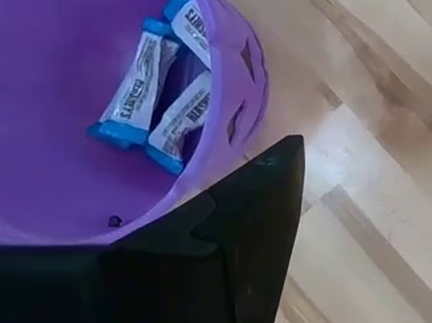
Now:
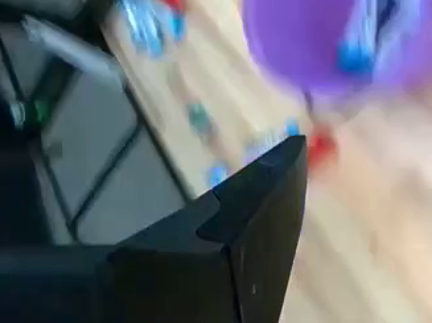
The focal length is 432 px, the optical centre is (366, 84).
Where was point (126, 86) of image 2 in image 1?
out of view
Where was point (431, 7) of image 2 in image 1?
[221, 128]
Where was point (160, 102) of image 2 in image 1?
out of view
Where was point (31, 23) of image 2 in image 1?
out of view
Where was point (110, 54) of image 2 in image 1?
out of view
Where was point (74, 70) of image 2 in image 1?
out of view
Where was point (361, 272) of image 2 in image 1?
out of view
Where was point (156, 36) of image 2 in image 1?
out of view
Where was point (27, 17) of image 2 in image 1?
out of view
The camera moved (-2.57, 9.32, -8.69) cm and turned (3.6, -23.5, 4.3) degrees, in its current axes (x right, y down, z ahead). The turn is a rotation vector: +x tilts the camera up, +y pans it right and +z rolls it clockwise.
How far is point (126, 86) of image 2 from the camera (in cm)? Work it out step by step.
Same point in image 1: out of view, so can't triangulate
Depth by eye ≈ 69.0 cm
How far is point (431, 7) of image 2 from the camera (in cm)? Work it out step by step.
Same point in image 1: (221, 128)
Lens distortion: small
Corrected for the turn = (221, 128) rotated by (-3.6, 23.5, -4.3) degrees = (407, 157)
Parallax in y = 157 − 7 = 150 px
Pixels from centre = 157 − 84 = 73 px
Depth = (focal length × move down − pixels from centre × move ahead) / parallax = (432 × 9.32 − 73 × (-8.69)) / 150 = (4026.24 − (-634.37)) / 150 = 4660.61 / 150 = 31.1 cm
